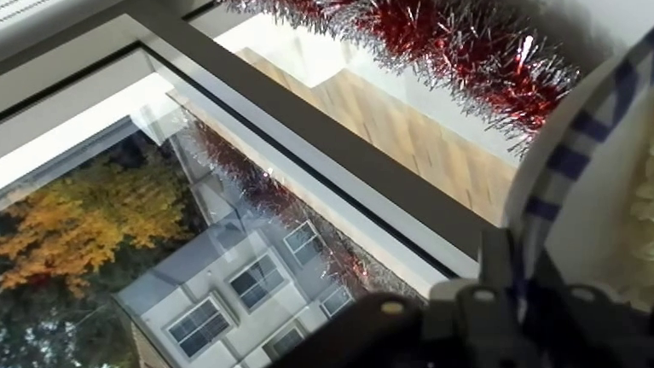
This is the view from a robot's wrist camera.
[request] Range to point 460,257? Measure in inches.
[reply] 23.7
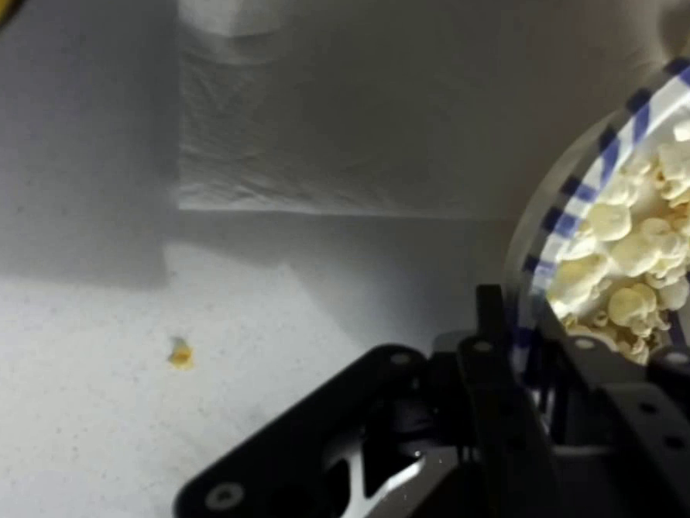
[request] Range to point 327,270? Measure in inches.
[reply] 5.9
